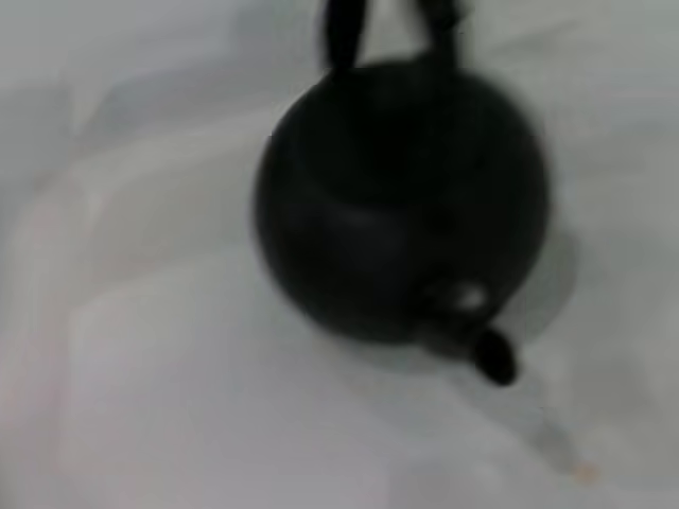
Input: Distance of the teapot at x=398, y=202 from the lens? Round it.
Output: 23 centimetres.
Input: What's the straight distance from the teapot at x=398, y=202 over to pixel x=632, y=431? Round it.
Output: 13 centimetres.
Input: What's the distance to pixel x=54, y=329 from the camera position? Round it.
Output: 32 centimetres.
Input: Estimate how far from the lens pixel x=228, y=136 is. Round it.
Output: 38 centimetres.
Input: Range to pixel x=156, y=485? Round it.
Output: 27 centimetres.
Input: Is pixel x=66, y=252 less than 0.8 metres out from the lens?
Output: Yes.
